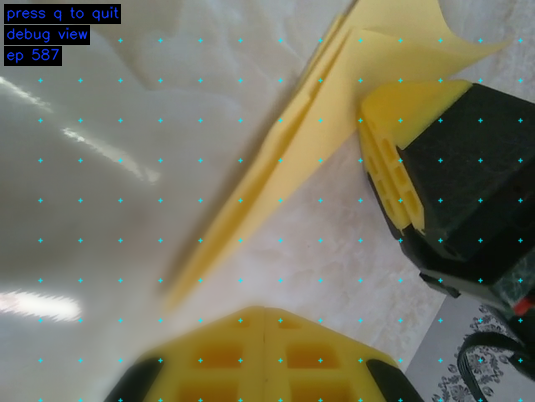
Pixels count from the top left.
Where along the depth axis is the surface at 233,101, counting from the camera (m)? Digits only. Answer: 0.108
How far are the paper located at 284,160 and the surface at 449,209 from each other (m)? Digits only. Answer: 0.062
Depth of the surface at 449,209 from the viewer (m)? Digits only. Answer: 0.110
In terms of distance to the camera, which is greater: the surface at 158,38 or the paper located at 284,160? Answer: paper located at 284,160
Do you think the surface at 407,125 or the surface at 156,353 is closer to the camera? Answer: surface at 156,353
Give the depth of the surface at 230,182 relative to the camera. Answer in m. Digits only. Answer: 0.119
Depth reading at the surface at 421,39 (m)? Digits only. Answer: 0.173
